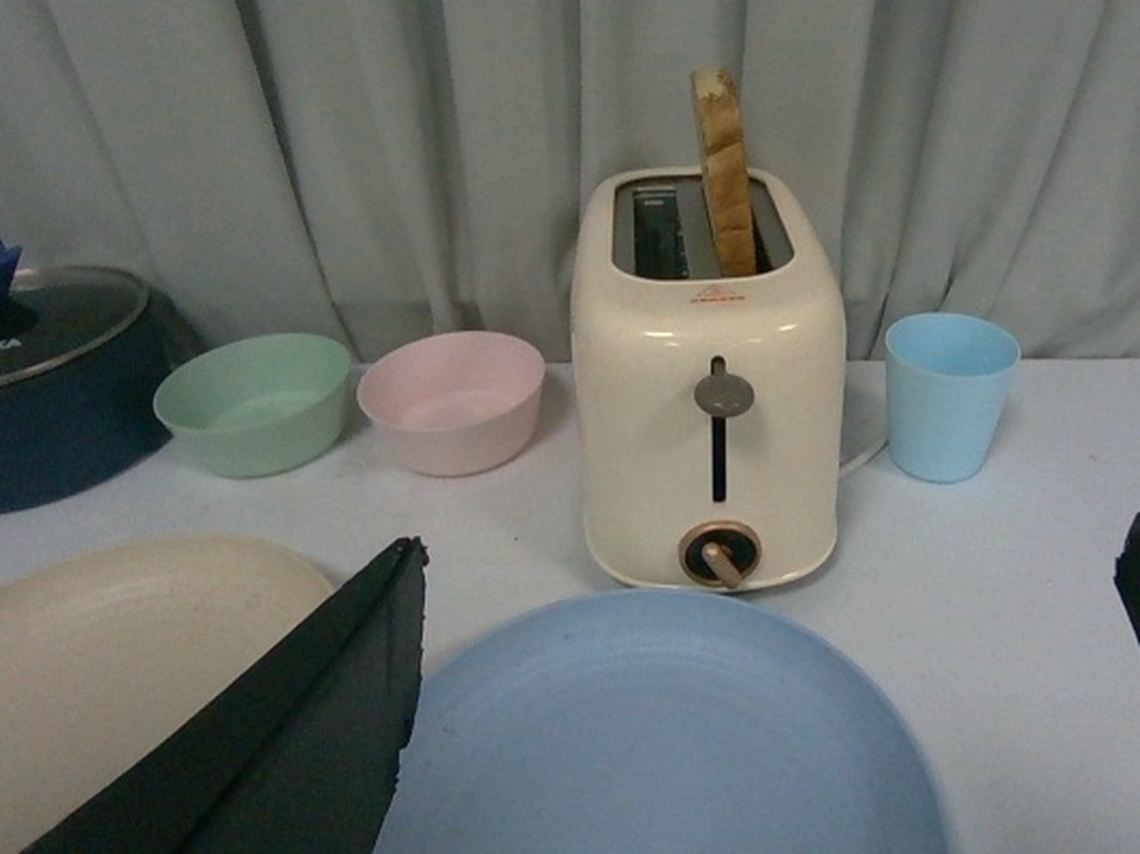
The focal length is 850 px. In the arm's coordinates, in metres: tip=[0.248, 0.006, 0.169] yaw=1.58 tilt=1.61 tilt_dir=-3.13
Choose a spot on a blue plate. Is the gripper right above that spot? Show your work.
Blue plate: pixel (622, 720)
Going straight down, the gripper lands: below the image
Offset right in the image ~ -0.036 m
Offset up in the image ~ 0.172 m
Image right, in the arm's axes = (cos(yaw), sin(yaw)) = (cos(1.58), sin(1.58)) = (-0.009, 1.000)
Image up, in the arm's axes = (-sin(yaw), cos(yaw)) = (-1.000, -0.009)
Move = offset right * image right + offset up * image up = -0.036 * (-0.009, 1.000) + 0.172 * (-1.000, -0.009) = (-0.172, -0.038) m
Goal = tip + move = (0.248, 0.006) + (-0.172, -0.038) = (0.076, -0.032) m
Length of the move = sqrt((-0.172)**2 + (-0.038)**2) = 0.176 m
Lined up (within 0.02 m)? 0.176 >= 0.02, so no
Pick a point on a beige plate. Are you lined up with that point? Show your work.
Beige plate: pixel (116, 641)
Going straight down, the gripper lands: below the image
Offset right in the image ~ -0.286 m
Offset up in the image ~ 0.219 m
Image right, in the arm's axes = (cos(yaw), sin(yaw)) = (cos(1.58), sin(1.58)) = (-0.009, 1.000)
Image up, in the arm's axes = (-sin(yaw), cos(yaw)) = (-1.000, -0.009)
Move = offset right * image right + offset up * image up = -0.286 * (-0.009, 1.000) + 0.219 * (-1.000, -0.009) = (-0.216, -0.288) m
Goal = tip + move = (0.248, 0.006) + (-0.216, -0.288) = (0.032, -0.282) m
Length of the move = sqrt((-0.216)**2 + (-0.288)**2) = 0.360 m
Lined up (within 0.02 m)? 0.360 >= 0.02, so no
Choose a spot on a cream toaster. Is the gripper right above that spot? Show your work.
Cream toaster: pixel (707, 374)
Going straight down, the gripper lands: below the image
Offset right in the image ~ 0.004 m
Offset up in the image ~ 0.235 m
Image right, in the arm's axes = (cos(yaw), sin(yaw)) = (cos(1.58), sin(1.58)) = (-0.009, 1.000)
Image up, in the arm's axes = (-sin(yaw), cos(yaw)) = (-1.000, -0.009)
Move = offset right * image right + offset up * image up = 0.004 * (-0.009, 1.000) + 0.235 * (-1.000, -0.009) = (-0.235, 0.002) m
Goal = tip + move = (0.248, 0.006) + (-0.235, 0.002) = (0.013, 0.008) m
Length of the move = sqrt((-0.235)**2 + 0.002**2) = 0.235 m
Lined up (within 0.02 m)? 0.235 >= 0.02, so no
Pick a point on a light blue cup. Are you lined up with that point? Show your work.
Light blue cup: pixel (931, 385)
Going straight down, the gripper lands: below the image
Offset right in the image ~ 0.131 m
Offset up in the image ~ 0.331 m
Image right, in the arm's axes = (cos(yaw), sin(yaw)) = (cos(1.58), sin(1.58)) = (-0.009, 1.000)
Image up, in the arm's axes = (-sin(yaw), cos(yaw)) = (-1.000, -0.009)
Move = offset right * image right + offset up * image up = 0.131 * (-0.009, 1.000) + 0.331 * (-1.000, -0.009) = (-0.332, 0.128) m
Goal = tip + move = (0.248, 0.006) + (-0.332, 0.128) = (-0.084, 0.134) m
Length of the move = sqrt((-0.332)**2 + 0.128**2) = 0.356 m
Lined up (within 0.02 m)? 0.356 >= 0.02, so no
